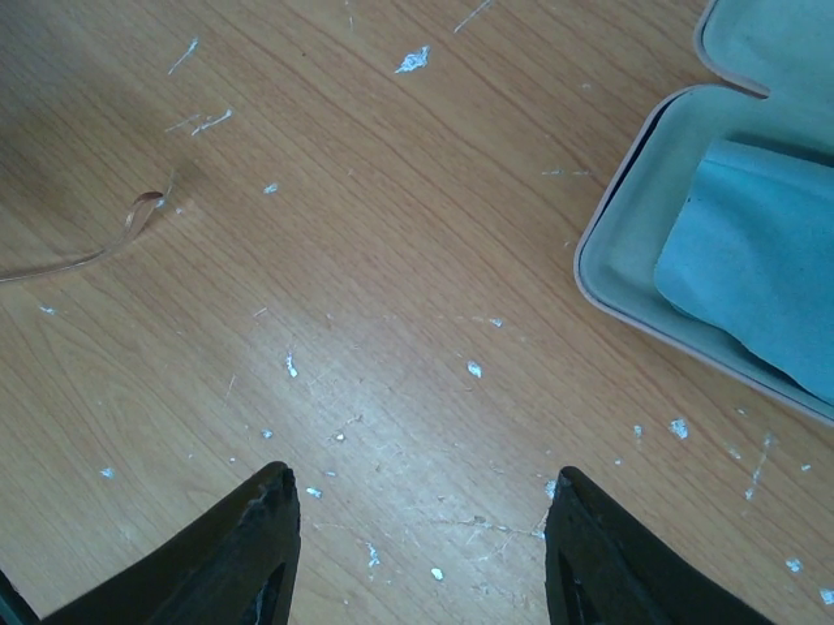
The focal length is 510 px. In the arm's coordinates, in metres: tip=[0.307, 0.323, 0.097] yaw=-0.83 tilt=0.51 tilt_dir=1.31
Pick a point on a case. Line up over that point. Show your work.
Case: pixel (769, 46)
Going straight down, the gripper lands at: (497, 389)
Gap right in the image ≈ 0.073 m
Gap up in the image ≈ 0.096 m
Image right, in the arm's axes = (cos(yaw), sin(yaw)) = (cos(-0.83), sin(-0.83)) = (0.675, -0.738)
Image up, in the arm's axes = (-sin(yaw), cos(yaw)) = (0.738, 0.675)
Move = gap right × image right + gap up × image up = 0.073 × (0.675, -0.738) + 0.096 × (0.738, 0.675) = (0.120, 0.011) m
Goal = tip + move = (0.307, 0.323) + (0.120, 0.011) = (0.427, 0.334) m
Distance to move = √(0.120² + 0.011²) = 0.121 m
Lined up to begin with (within 0.02 m)? 0.121 ≥ 0.02, so no
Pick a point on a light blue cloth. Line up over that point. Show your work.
Light blue cloth: pixel (746, 263)
Going straight down, the gripper lands at: (497, 389)
Gap right in the image ≈ 0.072 m
Gap up in the image ≈ 0.042 m
Image right, in the arm's axes = (cos(yaw), sin(yaw)) = (cos(-0.83), sin(-0.83)) = (0.675, -0.738)
Image up, in the arm's axes = (-sin(yaw), cos(yaw)) = (0.738, 0.675)
Move = gap right × image right + gap up × image up = 0.072 × (0.675, -0.738) + 0.042 × (0.738, 0.675) = (0.080, -0.025) m
Goal = tip + move = (0.307, 0.323) + (0.080, -0.025) = (0.387, 0.298) m
Distance to move = √(0.080² + (-0.025)²) = 0.084 m
Lined up to begin with (within 0.02 m)? 0.084 ≥ 0.02, so no
